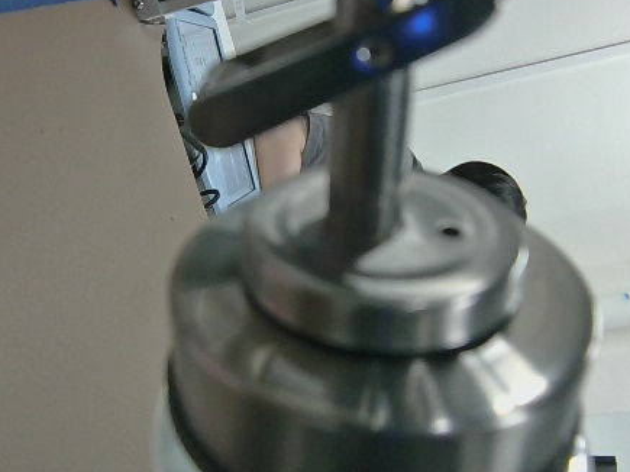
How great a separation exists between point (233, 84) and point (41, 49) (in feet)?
1.018

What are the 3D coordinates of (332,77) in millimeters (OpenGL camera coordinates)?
(3, 31, -129)

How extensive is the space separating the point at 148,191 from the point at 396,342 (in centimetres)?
41.0

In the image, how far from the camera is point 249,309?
0.459 ft

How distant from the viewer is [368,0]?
0.404 feet

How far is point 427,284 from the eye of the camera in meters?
0.131

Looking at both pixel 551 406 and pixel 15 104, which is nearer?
pixel 551 406

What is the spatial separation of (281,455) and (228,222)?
0.190 feet

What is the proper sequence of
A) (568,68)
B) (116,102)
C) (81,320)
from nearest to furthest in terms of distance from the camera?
(81,320)
(116,102)
(568,68)

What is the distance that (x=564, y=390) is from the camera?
136mm

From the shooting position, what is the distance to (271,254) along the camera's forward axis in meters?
0.138

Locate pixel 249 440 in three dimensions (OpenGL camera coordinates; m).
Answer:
(-0.013, -0.040, -0.133)

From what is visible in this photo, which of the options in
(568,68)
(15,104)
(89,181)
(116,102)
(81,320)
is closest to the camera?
(15,104)

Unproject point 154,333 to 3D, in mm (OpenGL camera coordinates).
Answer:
(-116, -70, -479)

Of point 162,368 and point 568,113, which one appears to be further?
point 568,113

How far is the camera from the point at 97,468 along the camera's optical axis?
0.380 meters

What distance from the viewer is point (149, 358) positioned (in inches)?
18.30

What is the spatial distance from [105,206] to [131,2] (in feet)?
0.636

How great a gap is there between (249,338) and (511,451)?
2.14 inches

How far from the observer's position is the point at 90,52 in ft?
1.500

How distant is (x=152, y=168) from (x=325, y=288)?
1.387 ft

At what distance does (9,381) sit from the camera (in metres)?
0.318

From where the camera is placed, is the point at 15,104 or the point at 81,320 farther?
the point at 81,320
